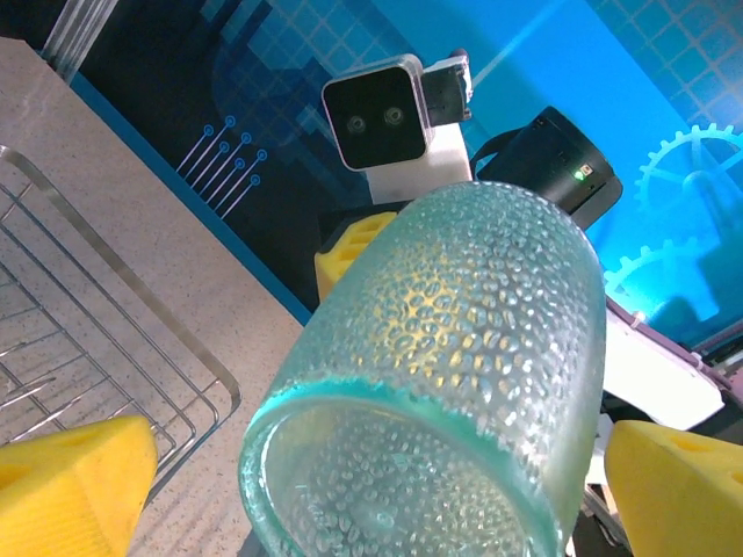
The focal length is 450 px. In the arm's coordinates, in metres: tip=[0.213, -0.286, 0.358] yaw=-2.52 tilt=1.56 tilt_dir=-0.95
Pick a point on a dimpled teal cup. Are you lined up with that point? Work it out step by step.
Dimpled teal cup: at (424, 424)
Where the gripper would land if lowered straight down: (377, 443)
Gap right in the image ≈ -0.015 m (measured parallel to the ground, though from here the point appears right of the landing spot)
Gap up in the image ≈ -0.020 m (measured parallel to the ground, though from here the point appears above the landing spot)
Image right, in the arm's axes = (cos(yaw), sin(yaw)) = (cos(-2.52), sin(-2.52)) = (-0.813, -0.582)
Image up, in the arm's axes = (-sin(yaw), cos(yaw)) = (0.582, -0.813)
Move = gap right * image right + gap up * image up = -0.015 * (-0.813, -0.582) + (-0.020) * (0.582, -0.813) = (0.001, 0.025) m
Goal = tip + move = (0.213, -0.286) + (0.001, 0.025) = (0.214, -0.261) m
Length of the move = sqrt(0.001^2 + 0.025^2) = 0.025 m
Lined up (within 0.02 m)? 0.025 >= 0.02, so no
